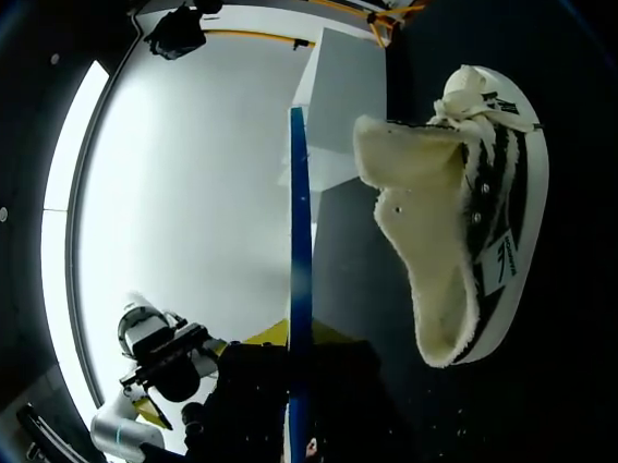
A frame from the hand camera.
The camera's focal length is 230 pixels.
As far as I can tell, the point at (x=137, y=251) is 1.3 meters from the camera.
Of the cream shoe @ (x=473, y=231) and the point at (x=191, y=193), the lower depth value goes to the cream shoe @ (x=473, y=231).
The point at (x=229, y=311) has a depth from the camera of 1.5 meters.
Depth-wise, of the point at (x=201, y=396) and the point at (x=463, y=340), the nearer is the point at (x=463, y=340).
Relative to the camera, the point at (x=108, y=173) sits at a depth of 1.2 meters.
The point at (x=380, y=175) lies at a distance from the point at (x=191, y=193) of about 1.5 meters.
